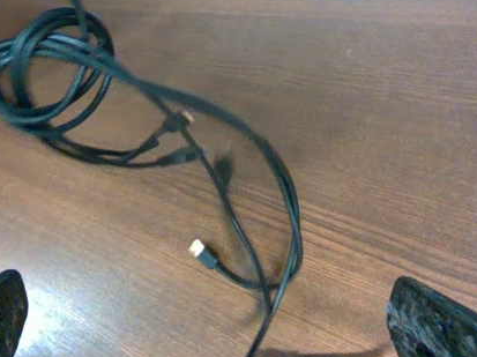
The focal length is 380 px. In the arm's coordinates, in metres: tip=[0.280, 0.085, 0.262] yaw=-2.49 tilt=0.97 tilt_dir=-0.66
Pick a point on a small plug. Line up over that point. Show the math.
Small plug: pixel (199, 250)
Where the gripper would land: (323, 345)
Error right in the picture: about -0.114 m
Error up in the picture: about 0.092 m
Picture right, in the arm's axes = (cos(yaw), sin(yaw)) = (cos(-2.49), sin(-2.49)) = (-0.795, -0.606)
Picture up, in the arm's axes = (-sin(yaw), cos(yaw)) = (0.606, -0.795)
Move = error right * picture right + error up * picture up = -0.114 * (-0.795, -0.606) + 0.092 * (0.606, -0.795) = (0.146, -0.004) m
New position = tip + move = (0.280, 0.085) + (0.146, -0.004) = (0.426, 0.081) m
Distance to move = sqrt(0.146^2 + (-0.004)^2) = 0.146 m
Lined up before moving (within 0.02 m)? 0.146 >= 0.02, so no
